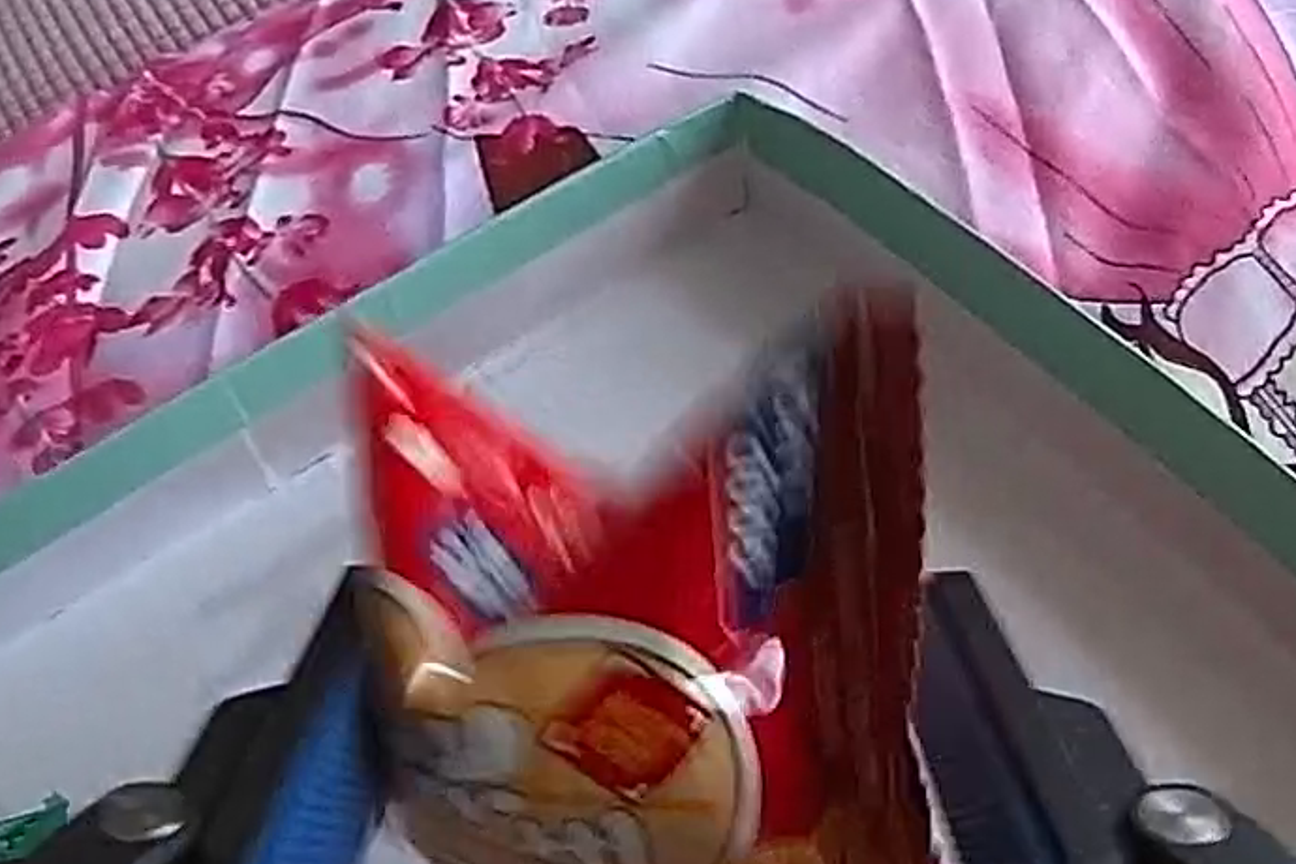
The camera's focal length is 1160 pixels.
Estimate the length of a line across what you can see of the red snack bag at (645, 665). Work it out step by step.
True span ≈ 4.6 cm
Opposite edges: (389, 687), (915, 642)
Span in the image = √((915 − 389)² + (687 − 642)²) = 528 px
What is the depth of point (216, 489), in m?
0.213
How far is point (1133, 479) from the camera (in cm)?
18.8
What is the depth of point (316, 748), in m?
0.087
